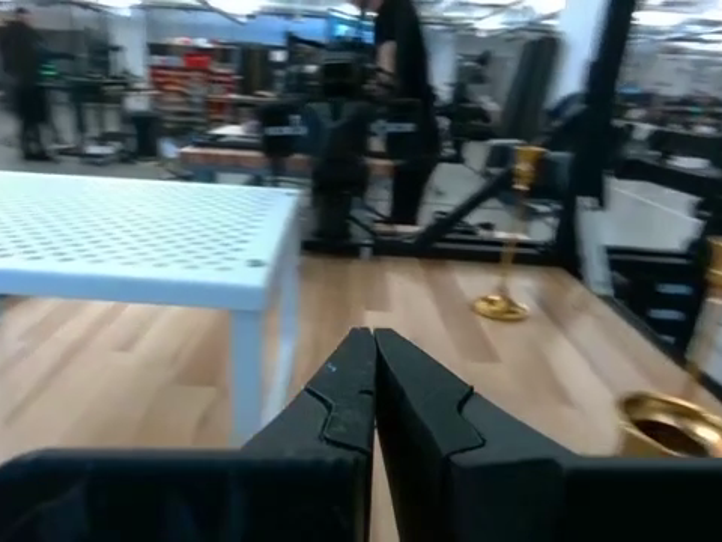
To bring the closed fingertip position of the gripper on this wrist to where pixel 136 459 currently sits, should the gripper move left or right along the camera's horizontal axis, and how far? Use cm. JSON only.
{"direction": "left", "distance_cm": 1.9}

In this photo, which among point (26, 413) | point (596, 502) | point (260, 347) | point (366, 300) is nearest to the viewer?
point (596, 502)

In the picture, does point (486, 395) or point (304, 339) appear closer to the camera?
point (486, 395)

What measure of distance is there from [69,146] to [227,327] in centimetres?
415.6

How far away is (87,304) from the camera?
532 millimetres

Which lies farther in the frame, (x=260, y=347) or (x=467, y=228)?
(x=467, y=228)

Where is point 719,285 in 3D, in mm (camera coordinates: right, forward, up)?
(252, 357, -10)

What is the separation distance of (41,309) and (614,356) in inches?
23.98

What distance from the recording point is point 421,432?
0.068 m

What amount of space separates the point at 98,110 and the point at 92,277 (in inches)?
167.85

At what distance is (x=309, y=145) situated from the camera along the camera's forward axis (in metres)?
0.558

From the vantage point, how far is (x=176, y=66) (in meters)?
3.463

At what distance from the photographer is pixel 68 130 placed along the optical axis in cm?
378.2

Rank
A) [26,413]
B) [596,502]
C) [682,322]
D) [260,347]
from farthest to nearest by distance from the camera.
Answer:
[682,322] → [26,413] → [260,347] → [596,502]

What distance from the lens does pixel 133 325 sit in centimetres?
49.1

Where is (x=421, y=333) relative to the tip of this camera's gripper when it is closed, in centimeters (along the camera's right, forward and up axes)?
(6.0, 40.8, -4.6)

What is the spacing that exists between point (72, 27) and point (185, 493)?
15.099 feet

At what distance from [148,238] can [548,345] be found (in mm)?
407

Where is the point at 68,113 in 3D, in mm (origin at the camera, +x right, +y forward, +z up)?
(-2363, 3757, 1270)

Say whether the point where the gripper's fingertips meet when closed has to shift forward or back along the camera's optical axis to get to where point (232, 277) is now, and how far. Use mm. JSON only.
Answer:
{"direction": "forward", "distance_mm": 121}

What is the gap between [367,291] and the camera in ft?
2.017

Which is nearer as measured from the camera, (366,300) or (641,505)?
(641,505)

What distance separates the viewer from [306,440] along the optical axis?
0.199 feet

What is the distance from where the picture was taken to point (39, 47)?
11.874ft

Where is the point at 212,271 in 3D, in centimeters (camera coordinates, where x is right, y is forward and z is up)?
(-7.4, 23.6, 0.0)

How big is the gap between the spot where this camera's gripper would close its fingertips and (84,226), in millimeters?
252

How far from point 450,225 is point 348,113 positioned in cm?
29.2
